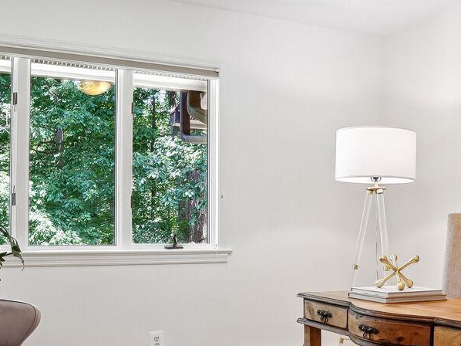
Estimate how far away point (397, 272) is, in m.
2.505
